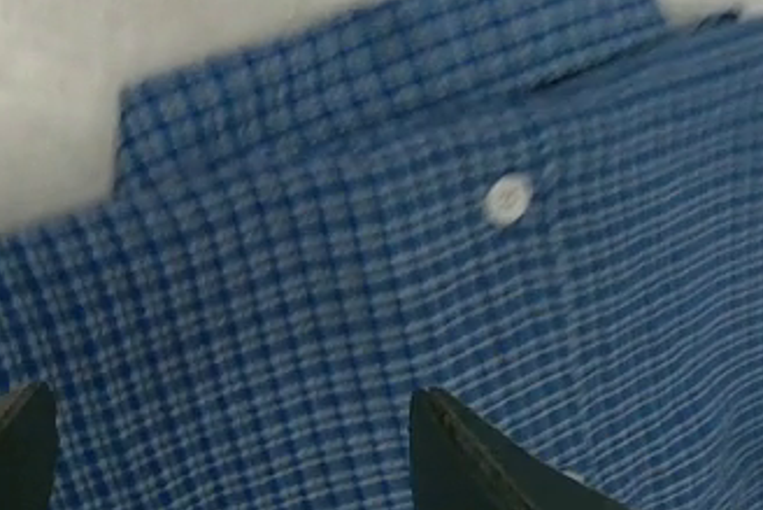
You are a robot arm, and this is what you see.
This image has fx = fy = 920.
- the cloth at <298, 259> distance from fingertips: 8.7 centimetres
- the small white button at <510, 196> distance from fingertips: 12.6 centimetres
